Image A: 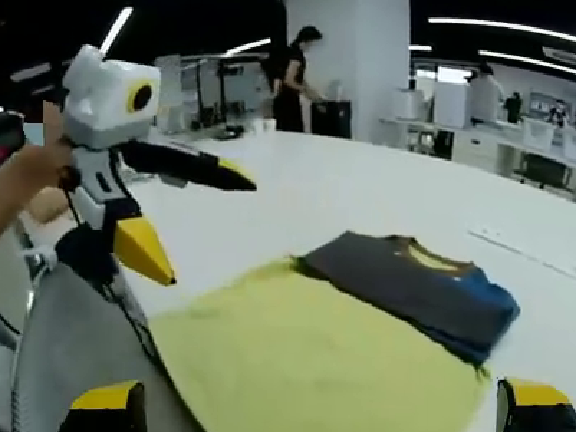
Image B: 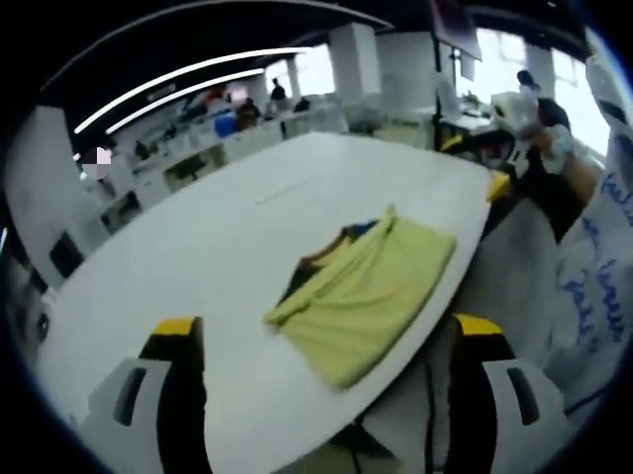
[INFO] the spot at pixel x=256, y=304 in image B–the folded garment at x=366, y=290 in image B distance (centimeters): 19.4
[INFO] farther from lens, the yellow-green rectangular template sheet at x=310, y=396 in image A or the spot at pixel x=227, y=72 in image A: spot at pixel x=227, y=72 in image A
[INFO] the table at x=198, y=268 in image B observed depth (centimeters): 43.4
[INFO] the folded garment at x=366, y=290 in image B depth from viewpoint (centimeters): 33.8
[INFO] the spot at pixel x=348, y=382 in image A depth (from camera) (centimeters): 26.9
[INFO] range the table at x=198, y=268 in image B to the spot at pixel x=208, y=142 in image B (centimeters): 224.7
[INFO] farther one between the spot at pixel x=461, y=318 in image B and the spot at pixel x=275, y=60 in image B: spot at pixel x=275, y=60 in image B
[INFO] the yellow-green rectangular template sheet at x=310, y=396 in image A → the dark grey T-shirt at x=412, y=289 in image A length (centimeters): 22.0
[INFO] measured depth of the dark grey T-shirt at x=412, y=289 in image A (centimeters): 39.3
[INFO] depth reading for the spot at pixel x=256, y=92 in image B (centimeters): 469.7
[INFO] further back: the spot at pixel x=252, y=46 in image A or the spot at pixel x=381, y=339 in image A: spot at pixel x=252, y=46 in image A
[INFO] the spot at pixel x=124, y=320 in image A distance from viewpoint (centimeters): 37.7
